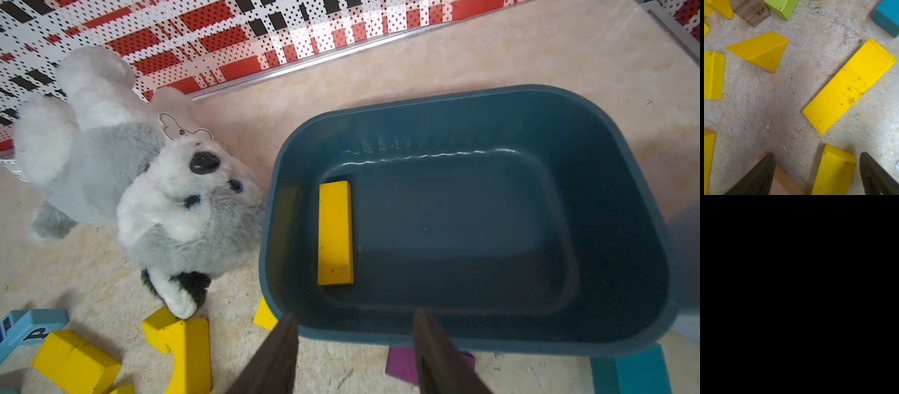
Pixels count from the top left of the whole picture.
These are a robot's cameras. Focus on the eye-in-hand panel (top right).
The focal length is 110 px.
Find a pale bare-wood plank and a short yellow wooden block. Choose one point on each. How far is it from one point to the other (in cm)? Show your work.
Pale bare-wood plank: at (780, 179), depth ≈ 11.7 cm
Short yellow wooden block: at (835, 169), depth ≈ 9.9 cm
Gap in the image plane ≈ 6.0 cm
Depth gap = 11.7 - 9.9 = 1.8 cm
Distance = sqrt(gap in the image plane^2 + depth gap^2) = sqrt(6.0^2 + 1.8^2) = 6.3 cm
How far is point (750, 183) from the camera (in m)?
0.063
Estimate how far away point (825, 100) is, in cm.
10.3
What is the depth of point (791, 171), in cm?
12.5
